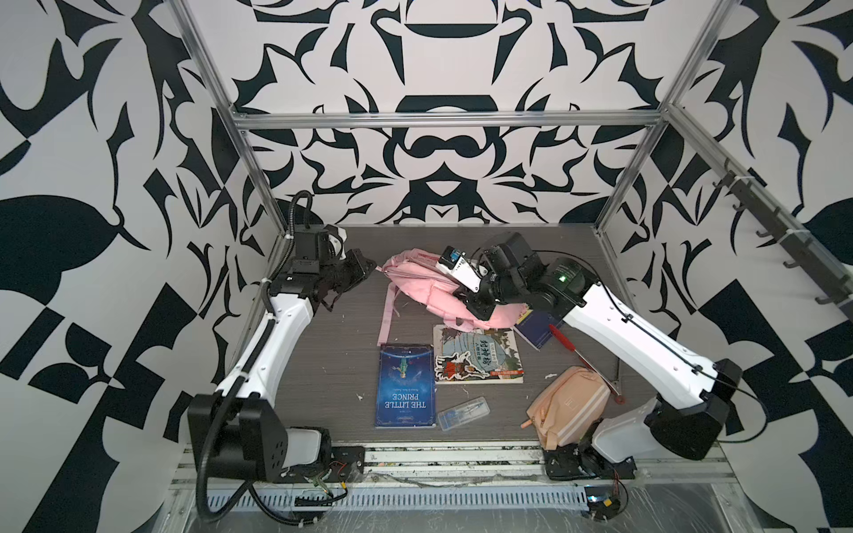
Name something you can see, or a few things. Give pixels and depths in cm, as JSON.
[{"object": "peach pink pencil case", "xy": [563, 403], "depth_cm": 82.9}, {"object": "aluminium frame crossbar", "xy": [239, 120], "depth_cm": 94.7}, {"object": "red pen", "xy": [619, 399], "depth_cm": 84.0}]
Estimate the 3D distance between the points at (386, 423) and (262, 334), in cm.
44.1
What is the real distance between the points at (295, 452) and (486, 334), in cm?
56.8
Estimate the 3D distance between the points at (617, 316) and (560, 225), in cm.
89.5
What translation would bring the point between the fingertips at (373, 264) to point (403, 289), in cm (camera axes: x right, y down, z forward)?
7.9, 5.3, -8.6
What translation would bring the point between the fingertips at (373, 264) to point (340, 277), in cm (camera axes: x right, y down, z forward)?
-4.7, 2.4, -12.9
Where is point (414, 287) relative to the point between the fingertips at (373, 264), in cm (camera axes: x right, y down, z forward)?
10.4, 4.7, -9.8
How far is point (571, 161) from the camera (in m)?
1.095
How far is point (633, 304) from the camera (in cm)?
108.8
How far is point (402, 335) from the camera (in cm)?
96.6
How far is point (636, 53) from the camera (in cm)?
84.7
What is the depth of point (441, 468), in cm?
75.5
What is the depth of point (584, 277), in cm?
48.7
